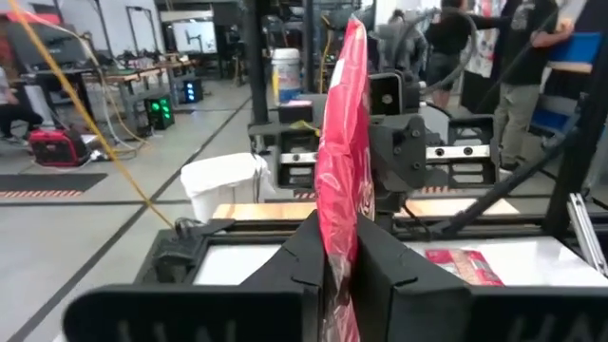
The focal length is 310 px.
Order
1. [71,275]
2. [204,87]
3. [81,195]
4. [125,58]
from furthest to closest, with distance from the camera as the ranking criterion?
1. [204,87]
2. [125,58]
3. [81,195]
4. [71,275]

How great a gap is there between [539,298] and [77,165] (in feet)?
14.134

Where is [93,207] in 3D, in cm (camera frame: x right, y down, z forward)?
(-180.5, 28.3, 258.4)

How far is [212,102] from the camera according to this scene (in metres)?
5.946

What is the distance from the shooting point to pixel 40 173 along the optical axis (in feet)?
10.730

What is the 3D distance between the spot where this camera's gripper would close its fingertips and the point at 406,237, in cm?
58.5

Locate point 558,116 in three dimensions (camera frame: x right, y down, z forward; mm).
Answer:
(2254, -518, 2725)

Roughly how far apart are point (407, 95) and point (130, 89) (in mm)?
5187

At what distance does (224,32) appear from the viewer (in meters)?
5.605

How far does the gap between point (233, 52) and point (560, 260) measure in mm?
6053

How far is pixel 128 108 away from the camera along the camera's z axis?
14.439 feet

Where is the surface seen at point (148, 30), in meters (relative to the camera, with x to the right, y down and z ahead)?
(-2.587, -2.349, 4.997)

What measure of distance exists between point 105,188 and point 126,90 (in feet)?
7.011

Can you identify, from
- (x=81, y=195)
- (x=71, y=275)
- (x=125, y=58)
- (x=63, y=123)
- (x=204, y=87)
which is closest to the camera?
(x=71, y=275)

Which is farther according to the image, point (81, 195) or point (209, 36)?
point (209, 36)

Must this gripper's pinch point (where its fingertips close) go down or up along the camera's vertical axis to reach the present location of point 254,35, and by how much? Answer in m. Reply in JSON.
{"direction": "up", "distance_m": 0.432}

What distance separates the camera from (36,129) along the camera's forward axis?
3510 millimetres

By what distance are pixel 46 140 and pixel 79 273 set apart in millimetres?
2341

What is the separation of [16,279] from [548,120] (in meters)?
4.258

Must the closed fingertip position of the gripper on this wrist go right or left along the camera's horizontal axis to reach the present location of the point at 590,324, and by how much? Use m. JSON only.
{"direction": "right", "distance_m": 0.023}

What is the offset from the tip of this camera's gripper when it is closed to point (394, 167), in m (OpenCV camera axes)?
(0.052, -0.024, 0.107)

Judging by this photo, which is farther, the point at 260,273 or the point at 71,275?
the point at 71,275

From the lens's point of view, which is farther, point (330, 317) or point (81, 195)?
point (81, 195)

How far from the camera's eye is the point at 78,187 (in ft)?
9.642

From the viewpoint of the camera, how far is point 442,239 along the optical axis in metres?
0.644

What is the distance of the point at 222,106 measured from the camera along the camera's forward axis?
19.164ft

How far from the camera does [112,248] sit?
2067 mm
